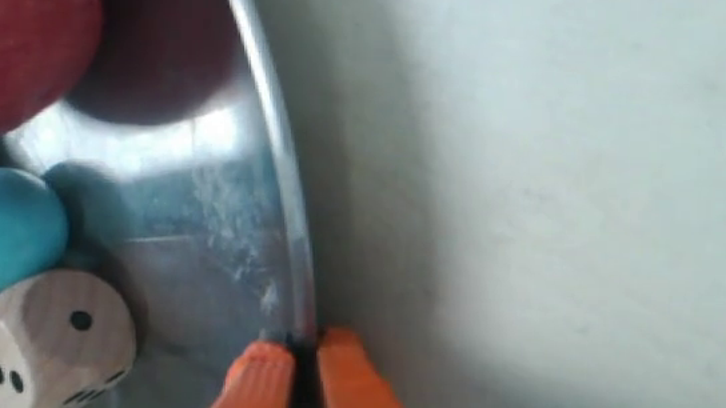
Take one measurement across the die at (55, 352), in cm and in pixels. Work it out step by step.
Real size ~ 3.1 cm
Endpoints: (20, 282), (82, 406)
Apparent size = sqrt((82 - 20)**2 + (406 - 282)**2) = 139 px
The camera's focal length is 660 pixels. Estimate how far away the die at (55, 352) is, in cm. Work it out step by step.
Depth = focal length * real size / apparent size = 660 * 3.1 / 139 = 14.7 cm
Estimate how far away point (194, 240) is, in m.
0.140
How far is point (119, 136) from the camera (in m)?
0.146
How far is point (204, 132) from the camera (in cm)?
13.0
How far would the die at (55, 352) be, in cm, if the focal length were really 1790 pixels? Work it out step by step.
Depth = focal length * real size / apparent size = 1790 * 3.1 / 139 = 39.9 cm
